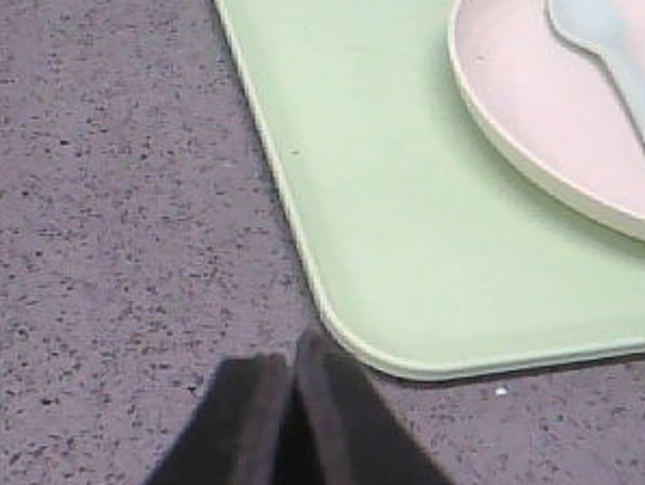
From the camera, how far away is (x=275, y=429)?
103 mm

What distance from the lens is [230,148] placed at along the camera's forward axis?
1.369ft

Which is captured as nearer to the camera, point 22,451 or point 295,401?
point 295,401

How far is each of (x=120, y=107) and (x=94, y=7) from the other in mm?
70

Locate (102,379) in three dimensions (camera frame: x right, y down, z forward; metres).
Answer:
(-0.069, 0.043, 0.336)

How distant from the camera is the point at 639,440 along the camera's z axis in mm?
349

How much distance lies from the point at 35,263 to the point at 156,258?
1.63 inches

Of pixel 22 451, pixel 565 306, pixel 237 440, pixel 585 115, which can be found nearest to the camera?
pixel 237 440

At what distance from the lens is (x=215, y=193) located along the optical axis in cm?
39.9

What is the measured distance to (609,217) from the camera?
1.273 feet

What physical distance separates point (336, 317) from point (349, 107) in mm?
126

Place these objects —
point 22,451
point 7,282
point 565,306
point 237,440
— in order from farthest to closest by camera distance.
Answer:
1. point 565,306
2. point 7,282
3. point 22,451
4. point 237,440

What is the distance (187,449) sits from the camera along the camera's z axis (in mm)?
98

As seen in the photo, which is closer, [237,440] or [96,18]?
[237,440]

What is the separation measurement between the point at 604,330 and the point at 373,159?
0.364 ft

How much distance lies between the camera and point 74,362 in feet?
1.11

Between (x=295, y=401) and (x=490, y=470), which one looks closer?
(x=295, y=401)

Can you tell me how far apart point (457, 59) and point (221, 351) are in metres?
0.16

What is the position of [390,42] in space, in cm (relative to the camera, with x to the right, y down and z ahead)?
(3.1, -9.1, 47.7)

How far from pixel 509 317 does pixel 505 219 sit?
0.160 ft

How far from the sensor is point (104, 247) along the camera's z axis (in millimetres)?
374

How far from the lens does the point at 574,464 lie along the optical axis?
33.9 centimetres

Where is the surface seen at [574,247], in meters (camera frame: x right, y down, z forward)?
(0.094, 0.002, 0.402)
